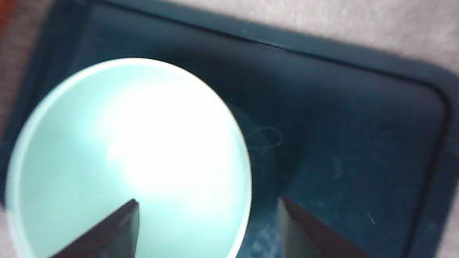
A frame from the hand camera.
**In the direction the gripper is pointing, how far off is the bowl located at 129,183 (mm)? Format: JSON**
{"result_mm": 90}

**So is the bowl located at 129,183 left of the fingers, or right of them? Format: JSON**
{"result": "left"}

